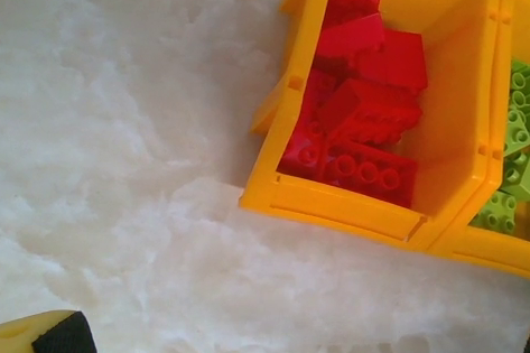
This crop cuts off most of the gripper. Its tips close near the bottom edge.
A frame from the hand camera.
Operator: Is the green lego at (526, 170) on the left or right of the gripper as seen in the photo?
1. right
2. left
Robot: 1
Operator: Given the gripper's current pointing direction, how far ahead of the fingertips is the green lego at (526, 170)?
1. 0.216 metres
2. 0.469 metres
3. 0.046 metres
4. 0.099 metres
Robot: 1
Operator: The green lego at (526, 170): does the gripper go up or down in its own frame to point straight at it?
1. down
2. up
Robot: 1
